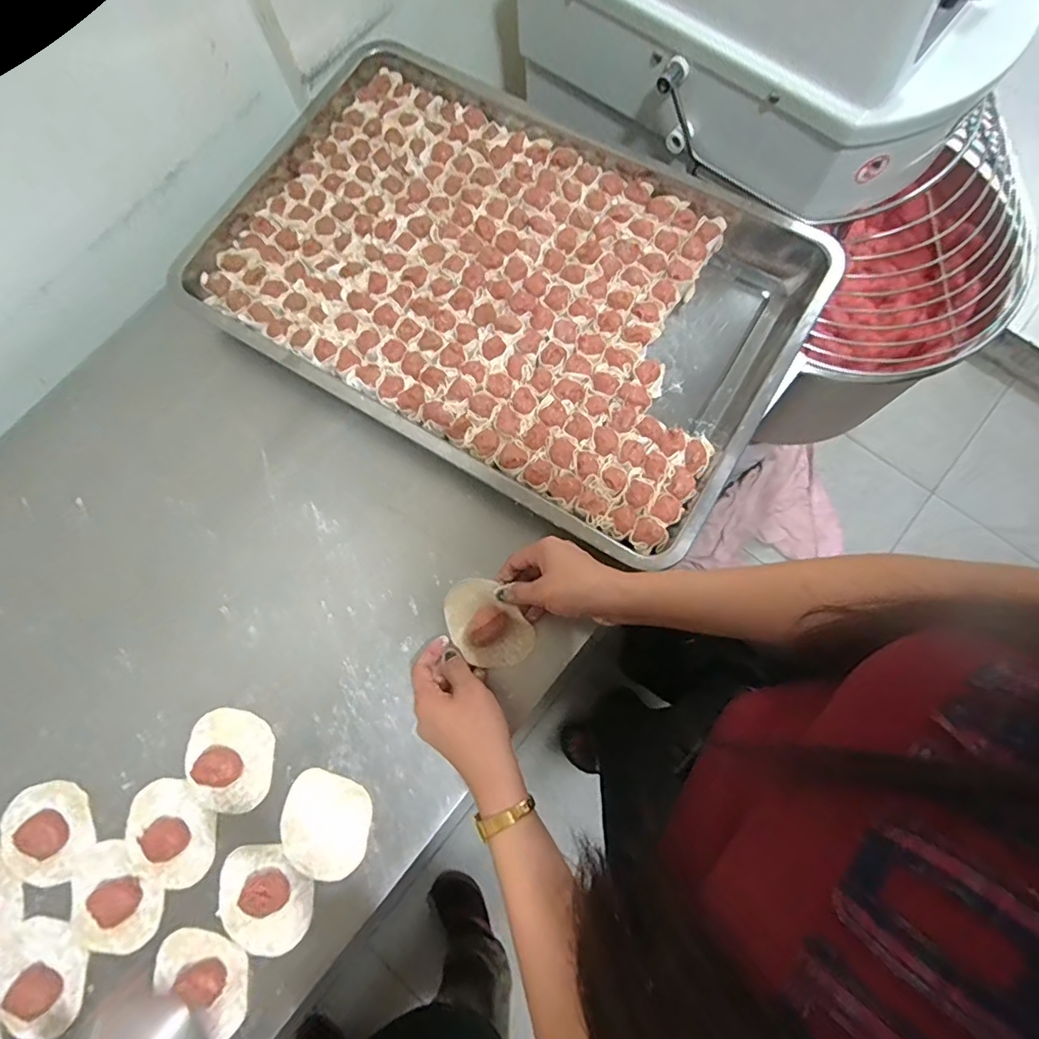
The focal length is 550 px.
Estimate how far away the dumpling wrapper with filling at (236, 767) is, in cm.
48.2
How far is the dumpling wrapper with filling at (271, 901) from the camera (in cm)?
45.9
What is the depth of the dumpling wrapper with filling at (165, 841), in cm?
47.6
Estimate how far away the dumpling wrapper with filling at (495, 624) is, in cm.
50.3
